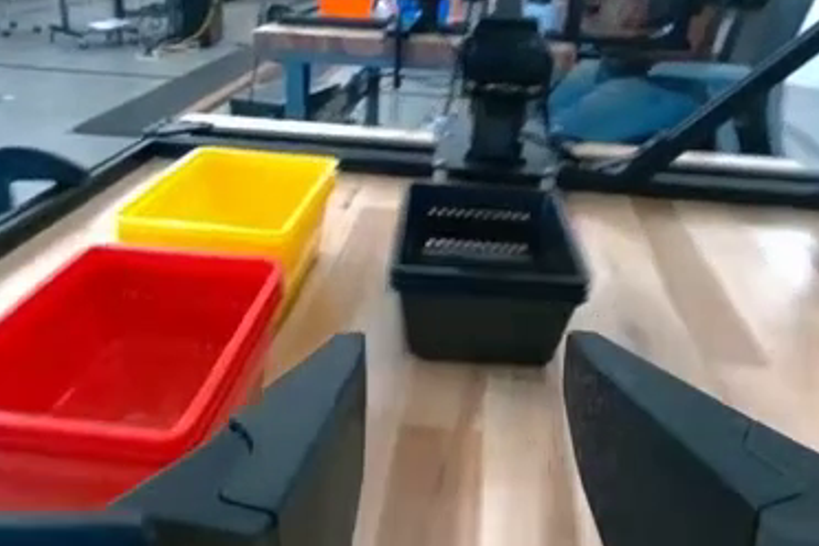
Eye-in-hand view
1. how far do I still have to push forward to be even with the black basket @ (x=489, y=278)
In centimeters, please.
27.4 centimeters
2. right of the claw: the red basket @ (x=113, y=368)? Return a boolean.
false
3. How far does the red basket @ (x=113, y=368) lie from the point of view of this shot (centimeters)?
38.5 centimeters
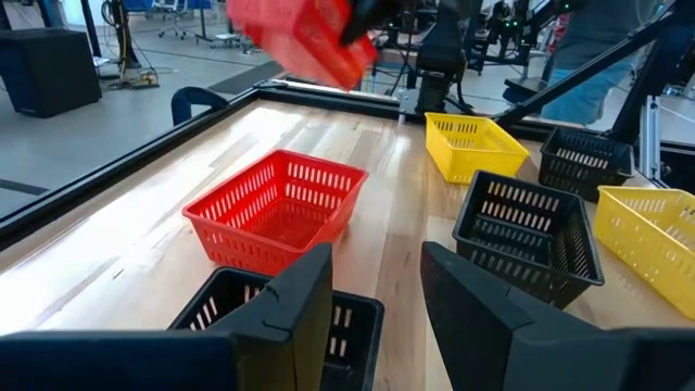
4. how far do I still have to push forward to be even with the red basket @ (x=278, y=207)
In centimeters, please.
27.7 centimeters
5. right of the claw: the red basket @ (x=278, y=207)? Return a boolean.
false
